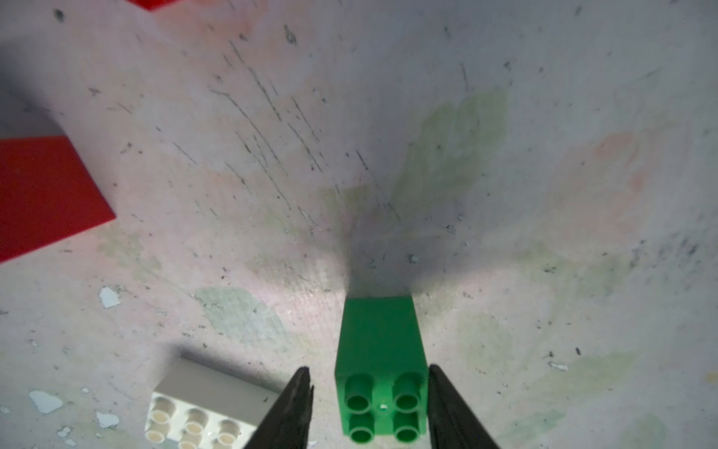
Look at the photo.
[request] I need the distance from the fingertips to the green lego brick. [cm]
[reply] Approximately 1.6 cm.
